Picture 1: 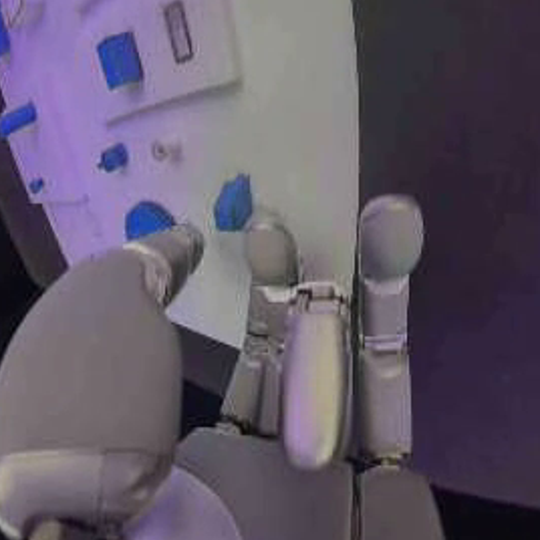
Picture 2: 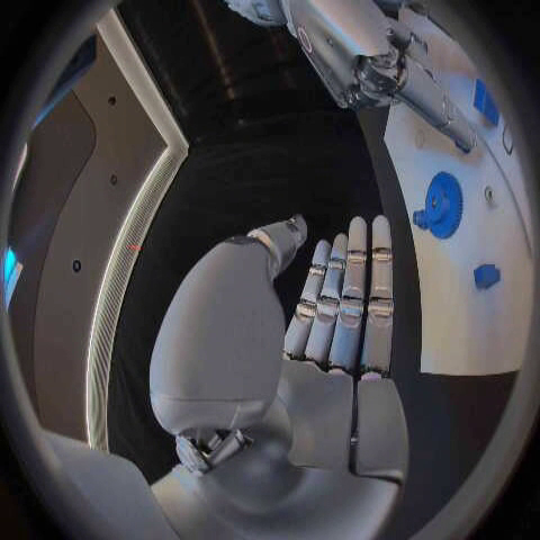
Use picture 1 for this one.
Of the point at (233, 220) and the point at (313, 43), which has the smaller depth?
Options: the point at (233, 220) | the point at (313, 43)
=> the point at (313, 43)
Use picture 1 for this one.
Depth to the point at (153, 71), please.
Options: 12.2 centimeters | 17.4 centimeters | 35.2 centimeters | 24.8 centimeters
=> 12.2 centimeters
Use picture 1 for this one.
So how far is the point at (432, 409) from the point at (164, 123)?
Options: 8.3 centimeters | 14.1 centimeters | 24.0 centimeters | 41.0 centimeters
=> 24.0 centimeters
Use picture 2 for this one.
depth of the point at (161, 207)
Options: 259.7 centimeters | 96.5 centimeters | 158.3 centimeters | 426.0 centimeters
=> 96.5 centimeters
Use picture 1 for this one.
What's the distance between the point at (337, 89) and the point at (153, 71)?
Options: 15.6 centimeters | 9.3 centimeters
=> 9.3 centimeters
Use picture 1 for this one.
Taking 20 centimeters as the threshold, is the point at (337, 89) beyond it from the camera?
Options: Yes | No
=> No
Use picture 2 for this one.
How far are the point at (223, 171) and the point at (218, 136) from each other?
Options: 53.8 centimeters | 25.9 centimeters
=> 53.8 centimeters
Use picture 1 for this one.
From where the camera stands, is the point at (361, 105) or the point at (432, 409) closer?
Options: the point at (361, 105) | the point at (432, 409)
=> the point at (361, 105)
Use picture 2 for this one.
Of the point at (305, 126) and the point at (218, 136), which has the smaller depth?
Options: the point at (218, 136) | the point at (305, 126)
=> the point at (305, 126)
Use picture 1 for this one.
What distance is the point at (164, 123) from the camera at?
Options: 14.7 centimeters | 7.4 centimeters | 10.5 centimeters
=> 14.7 centimeters
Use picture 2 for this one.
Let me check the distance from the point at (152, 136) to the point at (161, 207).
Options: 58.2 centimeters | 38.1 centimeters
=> 58.2 centimeters
